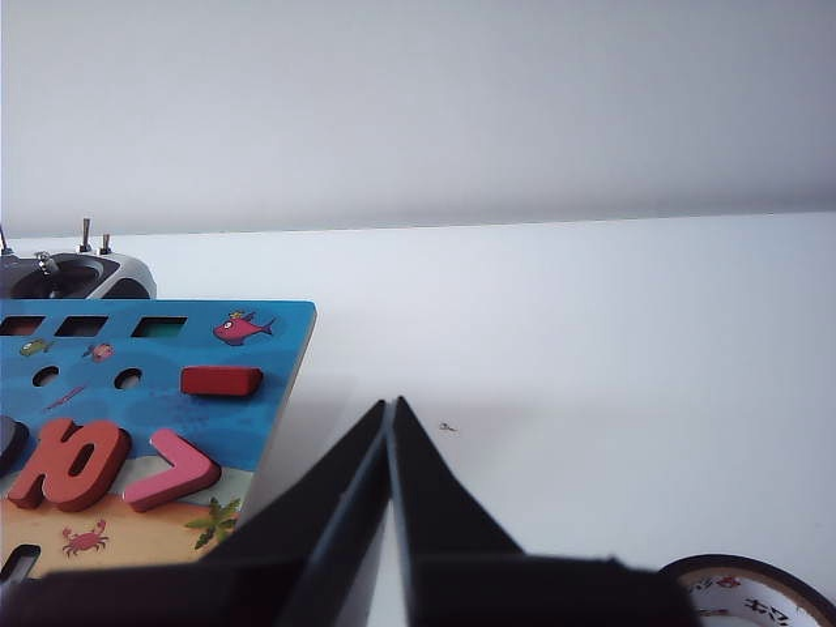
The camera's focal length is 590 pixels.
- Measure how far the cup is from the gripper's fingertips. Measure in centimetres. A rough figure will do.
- no cup visible
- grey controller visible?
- yes
